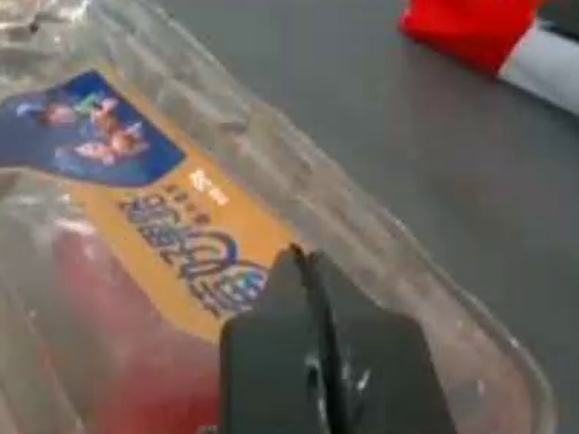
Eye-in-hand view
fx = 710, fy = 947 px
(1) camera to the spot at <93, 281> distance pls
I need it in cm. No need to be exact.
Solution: 19
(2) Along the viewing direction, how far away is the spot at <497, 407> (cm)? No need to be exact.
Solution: 19
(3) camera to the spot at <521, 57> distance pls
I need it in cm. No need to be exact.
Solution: 33
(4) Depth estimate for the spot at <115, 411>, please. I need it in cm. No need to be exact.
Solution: 17
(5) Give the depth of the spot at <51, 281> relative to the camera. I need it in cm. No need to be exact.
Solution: 19
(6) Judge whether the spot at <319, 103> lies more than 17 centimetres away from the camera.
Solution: Yep.
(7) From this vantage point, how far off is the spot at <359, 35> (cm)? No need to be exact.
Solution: 38
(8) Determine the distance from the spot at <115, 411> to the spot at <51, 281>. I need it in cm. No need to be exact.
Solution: 4
